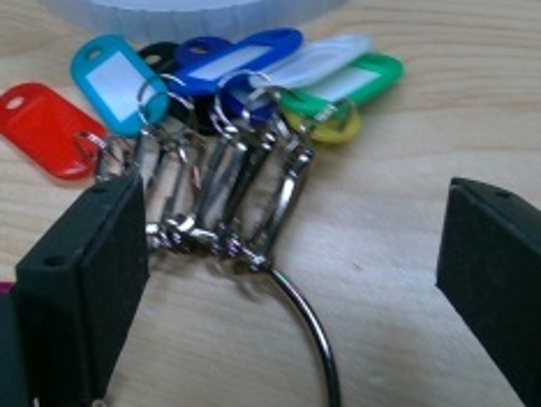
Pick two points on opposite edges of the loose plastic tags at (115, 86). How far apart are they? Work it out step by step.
Actual size ≈ 2.2 cm
Opposite edges: (91, 105), (147, 64)
Apparent size = √((147 − 91)² + (105 − 64)²) = 69 px
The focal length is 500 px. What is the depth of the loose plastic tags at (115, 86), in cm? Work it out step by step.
Depth = focal length × actual size / apparent size = 500 × 2.2 / 69 = 15.9 cm
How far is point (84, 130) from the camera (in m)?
0.157
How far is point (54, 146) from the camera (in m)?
0.155
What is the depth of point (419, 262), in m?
0.131
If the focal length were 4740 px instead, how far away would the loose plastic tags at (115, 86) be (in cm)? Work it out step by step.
Depth = focal length × actual size / apparent size = 4740 × 2.2 / 69 = 151.1 cm
